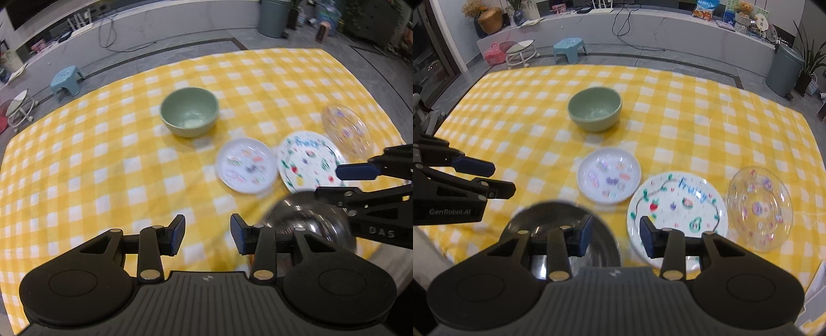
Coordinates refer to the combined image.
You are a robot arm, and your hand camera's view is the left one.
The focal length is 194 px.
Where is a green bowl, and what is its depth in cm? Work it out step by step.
Position in the image: (189, 117)
Endpoints: (161, 118), (219, 106)
Size in the image = sqrt((219 - 161)^2 + (118 - 106)^2) = 59 px
True size ≈ 9.8 cm
Depth = focal length * true size / size in the image = 194 * 9.8 / 59 = 32.2 cm
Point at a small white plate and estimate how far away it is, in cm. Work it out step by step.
Position in the image: (246, 165)
Endpoints: (220, 151), (274, 180)
Size in the image = sqrt((274 - 220)^2 + (180 - 151)^2) = 61 px
True size ≈ 10.1 cm
Depth = focal length * true size / size in the image = 194 * 10.1 / 61 = 32.1 cm
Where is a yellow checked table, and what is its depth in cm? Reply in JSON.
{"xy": [103, 168], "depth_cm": 32.0}
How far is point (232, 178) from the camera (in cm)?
30.5
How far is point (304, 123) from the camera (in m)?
0.362
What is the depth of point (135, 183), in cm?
30.7
